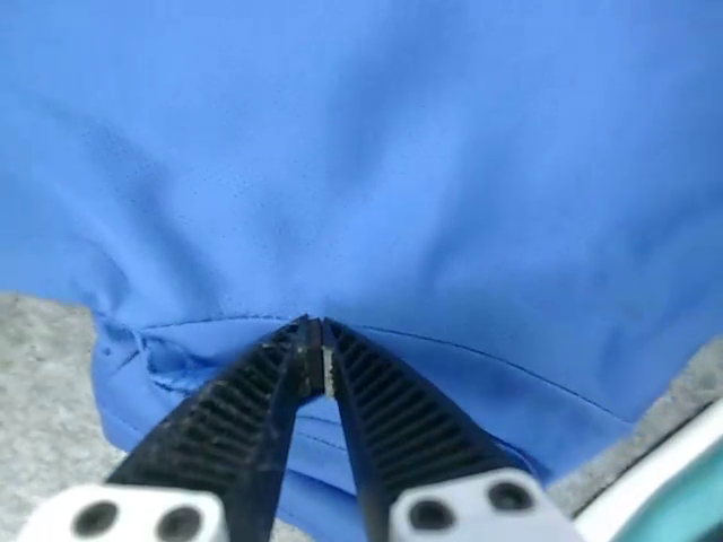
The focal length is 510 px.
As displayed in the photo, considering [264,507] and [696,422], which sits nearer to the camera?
[264,507]

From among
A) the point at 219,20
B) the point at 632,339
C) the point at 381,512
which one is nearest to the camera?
the point at 381,512

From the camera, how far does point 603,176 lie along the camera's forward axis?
0.116 m

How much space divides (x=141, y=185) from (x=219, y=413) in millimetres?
57

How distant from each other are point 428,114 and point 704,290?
0.261 feet

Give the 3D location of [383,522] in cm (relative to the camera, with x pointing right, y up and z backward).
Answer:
(0.4, -4.0, -8.1)

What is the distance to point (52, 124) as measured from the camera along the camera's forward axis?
11.6 centimetres

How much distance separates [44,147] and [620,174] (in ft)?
0.429

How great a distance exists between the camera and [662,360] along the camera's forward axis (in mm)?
132

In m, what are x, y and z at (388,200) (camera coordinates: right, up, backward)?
(0.008, 0.015, -0.119)

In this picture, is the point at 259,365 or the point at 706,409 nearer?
the point at 259,365

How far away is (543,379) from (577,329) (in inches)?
0.64

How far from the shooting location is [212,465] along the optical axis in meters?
0.085

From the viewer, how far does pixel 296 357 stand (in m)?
0.117

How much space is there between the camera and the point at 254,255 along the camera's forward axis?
0.410 ft

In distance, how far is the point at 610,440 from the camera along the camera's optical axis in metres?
0.141

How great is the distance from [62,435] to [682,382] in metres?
0.186

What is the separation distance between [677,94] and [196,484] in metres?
0.121

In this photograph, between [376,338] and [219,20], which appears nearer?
[219,20]

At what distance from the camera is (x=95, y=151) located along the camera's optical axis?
0.385 ft

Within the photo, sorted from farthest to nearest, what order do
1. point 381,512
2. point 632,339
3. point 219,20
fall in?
point 632,339
point 219,20
point 381,512

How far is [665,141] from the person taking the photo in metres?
0.113

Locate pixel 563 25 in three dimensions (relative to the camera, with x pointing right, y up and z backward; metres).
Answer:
(0.043, 0.049, -0.106)
